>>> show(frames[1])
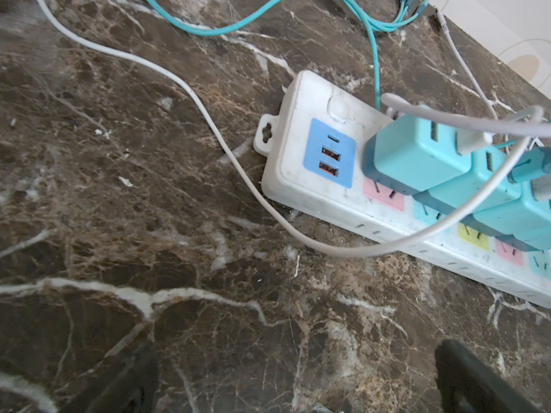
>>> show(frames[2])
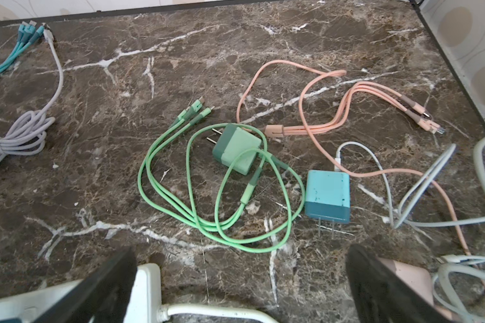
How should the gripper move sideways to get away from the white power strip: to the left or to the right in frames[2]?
right
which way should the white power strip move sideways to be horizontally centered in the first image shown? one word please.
left
